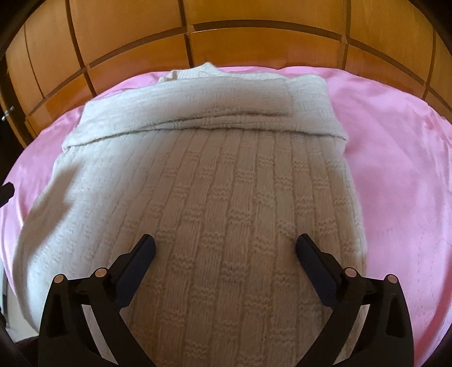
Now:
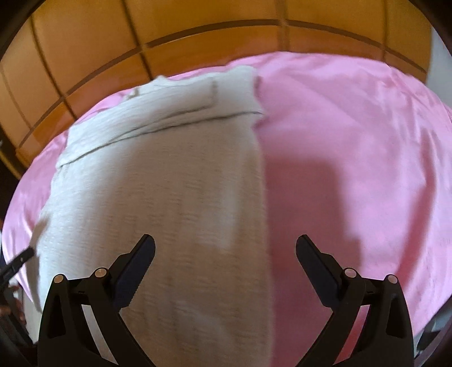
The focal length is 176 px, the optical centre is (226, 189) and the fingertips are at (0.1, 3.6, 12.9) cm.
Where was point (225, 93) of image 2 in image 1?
[303, 103]
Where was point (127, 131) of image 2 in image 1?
[166, 120]
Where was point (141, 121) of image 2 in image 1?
[188, 112]
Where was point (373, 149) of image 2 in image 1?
[427, 198]
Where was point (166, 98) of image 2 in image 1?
[224, 90]
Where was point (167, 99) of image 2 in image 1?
[226, 91]
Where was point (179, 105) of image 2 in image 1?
[245, 102]
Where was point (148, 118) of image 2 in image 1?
[198, 110]
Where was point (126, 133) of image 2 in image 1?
[164, 123]
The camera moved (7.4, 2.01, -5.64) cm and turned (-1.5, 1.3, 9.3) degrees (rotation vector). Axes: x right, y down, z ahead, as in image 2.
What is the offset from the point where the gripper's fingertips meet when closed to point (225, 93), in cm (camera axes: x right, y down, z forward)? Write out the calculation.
In image 1: (303, 103)
Lens distortion: too large to triangulate
Depth ~ 24.8 cm
Right of the camera ~ -0.1 cm
Down from the camera ~ -15.2 cm
Offset = (right, down, depth) - fingertips = (-0.1, -15.2, 24.8) - (0.1, 3.6, 12.9) = (-0.2, -18.8, 11.9) cm
If I closed now, would that point be between the fingertips? no
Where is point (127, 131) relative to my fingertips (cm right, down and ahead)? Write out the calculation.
In image 1: (166, 120)
Lens distortion: too large to triangulate
Depth ~ 23.2 cm
Right of the camera ~ -15.5 cm
Down from the camera ~ -9.2 cm
Offset = (right, down, depth) - fingertips = (-15.5, -9.2, 23.2) - (0.1, 3.6, 12.9) = (-15.6, -12.8, 10.3) cm
If I closed now, would that point be between the fingertips? no
